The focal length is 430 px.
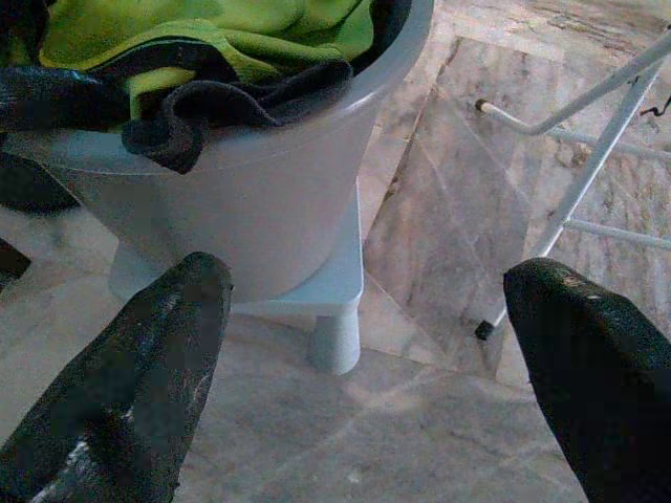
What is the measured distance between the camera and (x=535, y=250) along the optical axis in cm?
74.6

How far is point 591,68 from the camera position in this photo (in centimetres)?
113.5

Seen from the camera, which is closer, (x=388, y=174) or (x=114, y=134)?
(x=114, y=134)

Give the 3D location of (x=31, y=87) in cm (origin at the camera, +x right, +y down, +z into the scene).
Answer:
(-11.6, -6.1, 16.2)

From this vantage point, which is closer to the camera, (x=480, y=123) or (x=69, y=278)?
(x=69, y=278)

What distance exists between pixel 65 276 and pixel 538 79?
1175 millimetres

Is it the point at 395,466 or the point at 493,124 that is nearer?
the point at 395,466

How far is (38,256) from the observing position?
786mm

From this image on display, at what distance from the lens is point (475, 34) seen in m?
1.17

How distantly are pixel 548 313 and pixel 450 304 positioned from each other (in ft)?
2.40

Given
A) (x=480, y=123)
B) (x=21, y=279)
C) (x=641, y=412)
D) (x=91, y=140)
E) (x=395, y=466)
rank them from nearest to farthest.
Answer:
(x=641, y=412)
(x=91, y=140)
(x=395, y=466)
(x=21, y=279)
(x=480, y=123)

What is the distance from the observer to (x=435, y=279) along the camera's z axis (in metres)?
0.81

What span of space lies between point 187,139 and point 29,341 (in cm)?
75.0

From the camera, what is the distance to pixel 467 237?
85.8 centimetres

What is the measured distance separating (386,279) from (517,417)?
32.0 cm

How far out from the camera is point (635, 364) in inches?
2.44

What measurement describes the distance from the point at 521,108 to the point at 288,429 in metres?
0.90

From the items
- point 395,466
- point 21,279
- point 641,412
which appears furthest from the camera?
point 21,279

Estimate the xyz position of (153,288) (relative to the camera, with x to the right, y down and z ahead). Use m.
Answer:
(-0.034, 0.008, 0.078)

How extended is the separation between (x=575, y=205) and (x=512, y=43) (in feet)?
2.25

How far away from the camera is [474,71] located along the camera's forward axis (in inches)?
42.95

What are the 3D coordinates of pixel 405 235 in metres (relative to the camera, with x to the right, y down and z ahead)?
(0.139, -0.022, 0.852)

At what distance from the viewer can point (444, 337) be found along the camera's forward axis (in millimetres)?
758
